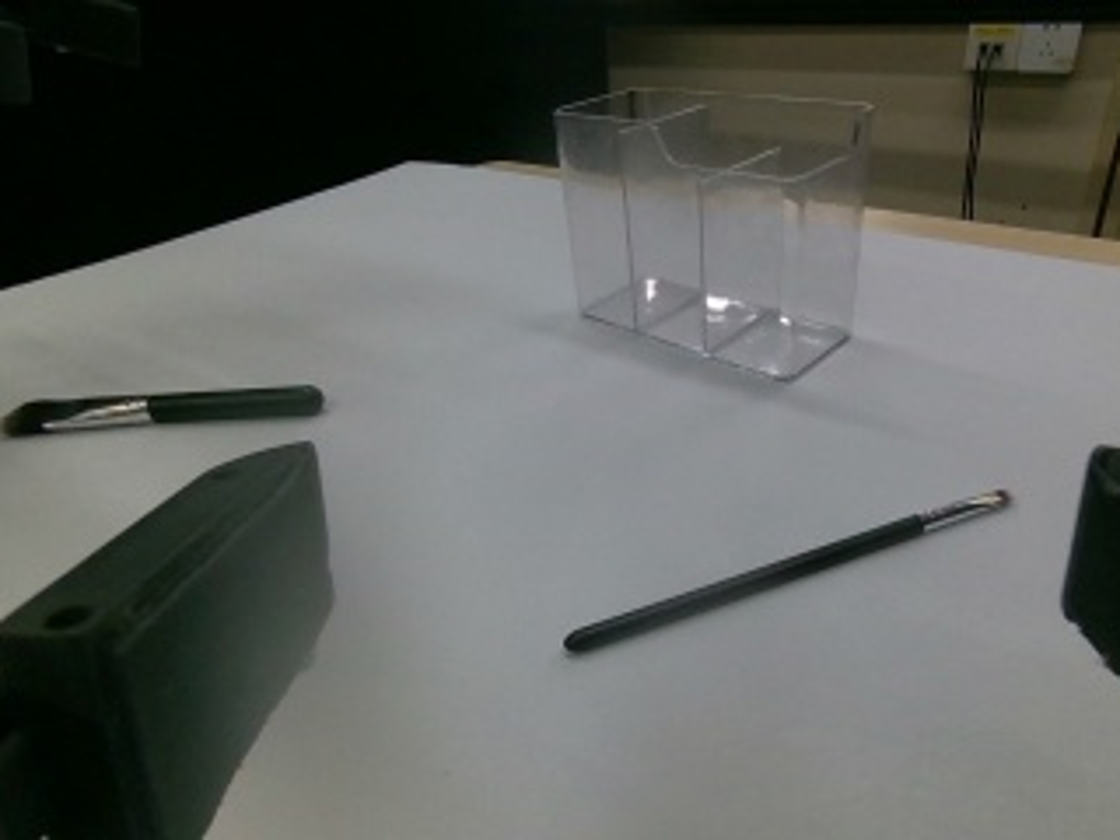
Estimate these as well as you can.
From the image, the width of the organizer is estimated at 13.4 centimetres.
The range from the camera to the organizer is 29.1 centimetres.
